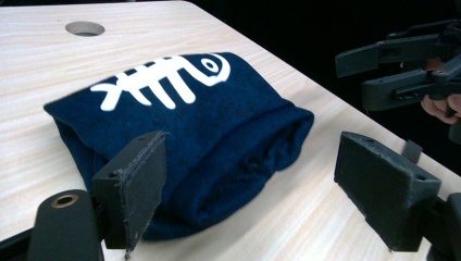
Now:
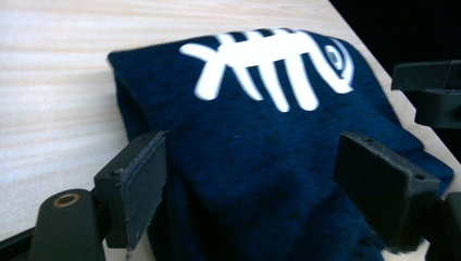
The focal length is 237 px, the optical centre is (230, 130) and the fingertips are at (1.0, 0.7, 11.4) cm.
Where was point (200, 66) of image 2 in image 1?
[104, 95]
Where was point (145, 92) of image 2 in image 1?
[72, 118]
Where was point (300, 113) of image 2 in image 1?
[184, 106]
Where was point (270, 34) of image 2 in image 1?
[152, 64]
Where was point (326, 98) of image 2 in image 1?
[200, 91]
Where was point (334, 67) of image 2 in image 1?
[211, 72]
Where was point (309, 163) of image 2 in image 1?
[196, 133]
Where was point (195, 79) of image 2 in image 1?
[100, 102]
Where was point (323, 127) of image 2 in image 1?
[201, 110]
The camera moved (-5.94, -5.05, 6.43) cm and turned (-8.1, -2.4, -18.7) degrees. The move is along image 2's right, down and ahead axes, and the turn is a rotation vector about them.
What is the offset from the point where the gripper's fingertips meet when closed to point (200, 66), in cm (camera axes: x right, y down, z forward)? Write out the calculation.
Same point in image 1: (104, 95)
Lens distortion: small
Without the rotation = (104, 95) rotated by (8.1, 2.4, 18.7) degrees = (135, 23)
Parallax in x = 135 - 200 = -65 px
Pixels from centre = 135 - 230 = -95 px
Depth = (focal length * move right - pixels from centre * move ahead) / parallax = (237 * (-5.94) - (-95) * 6.43) / (-65) = (-1407.78 - (-610.85)) / (-65) = -796.93 / (-65) = 12.3 cm
Right of the camera = (x - centre x) * depth / focal length = (200 - 230) * 12.3 / 237 = -1.6 cm
Down from the camera = (y - centre y) * depth / focal length = (66 - 130) * 12.3 / 237 = -3.3 cm
From the fingertips = (right, down, depth) - fingertips = (-1.6, -3.3, 12.3) - (1.0, 0.7, 11.4) = (-2.6, -4.0, 0.9) cm
Between the fingers? no
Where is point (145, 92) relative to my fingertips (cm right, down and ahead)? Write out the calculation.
Same point in image 1: (72, 118)
Lens distortion: small
Without the rotation = (72, 118) rotated by (8.1, 2.4, 18.7) degrees = (99, 36)
Parallax in y = 36 - 92 = -56 px
Pixels from centre = 36 - 130 = -94 px
Depth = (focal length * move down - pixels from centre * move ahead) / parallax = (237 * (-5.05) - (-94) * 6.43) / (-56) = (-1196.85 - (-604.42)) / (-56) = -592.43 / (-56) = 10.6 cm
Right of the camera = (x - centre x) * depth / focal length = (145 - 230) * 10.6 / 237 = -3.8 cm
Down from the camera = (y - centre y) * depth / focal length = (92 - 130) * 10.6 / 237 = -1.7 cm
From the fingertips = (right, down, depth) - fingertips = (-3.8, -1.7, 10.6) - (1.0, 0.7, 11.4) = (-4.8, -2.4, -0.8) cm
Between the fingers? no
